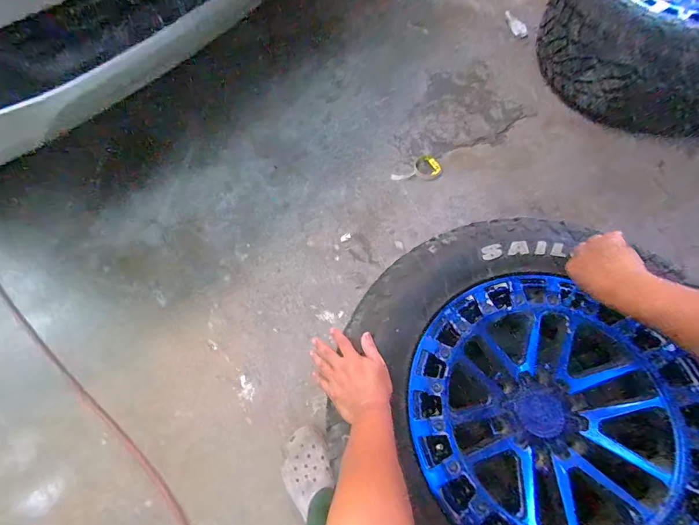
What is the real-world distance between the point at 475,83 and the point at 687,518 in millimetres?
1256

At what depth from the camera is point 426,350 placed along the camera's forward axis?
605mm

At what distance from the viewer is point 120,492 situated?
0.77 metres

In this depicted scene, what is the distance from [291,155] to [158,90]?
19.99 inches

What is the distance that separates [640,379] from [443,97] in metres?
1.05

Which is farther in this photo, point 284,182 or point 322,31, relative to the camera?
point 322,31

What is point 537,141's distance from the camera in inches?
43.84

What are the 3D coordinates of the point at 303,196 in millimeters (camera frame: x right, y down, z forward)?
(-146, -209, 1092)

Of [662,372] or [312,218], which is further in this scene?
[312,218]

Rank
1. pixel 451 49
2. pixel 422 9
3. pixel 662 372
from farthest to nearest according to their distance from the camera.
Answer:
pixel 422 9 > pixel 451 49 > pixel 662 372

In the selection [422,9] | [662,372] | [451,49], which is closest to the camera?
[662,372]

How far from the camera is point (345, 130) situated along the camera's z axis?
48.22 inches

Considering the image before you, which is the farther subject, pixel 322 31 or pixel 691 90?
pixel 322 31

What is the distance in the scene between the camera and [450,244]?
674 millimetres

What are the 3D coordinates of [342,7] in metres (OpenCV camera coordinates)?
(-0.029, -1.022, 1.378)

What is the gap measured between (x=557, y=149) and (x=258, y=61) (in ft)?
3.55

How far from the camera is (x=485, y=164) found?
3.532ft

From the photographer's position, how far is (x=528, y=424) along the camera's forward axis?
602 millimetres

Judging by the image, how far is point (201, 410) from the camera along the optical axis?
2.741 feet

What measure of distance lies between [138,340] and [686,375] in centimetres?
117.6

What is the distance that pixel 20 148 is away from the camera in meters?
0.99

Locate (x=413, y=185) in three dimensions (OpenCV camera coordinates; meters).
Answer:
(0.202, -0.242, 1.084)

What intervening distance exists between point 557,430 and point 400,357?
29.7cm
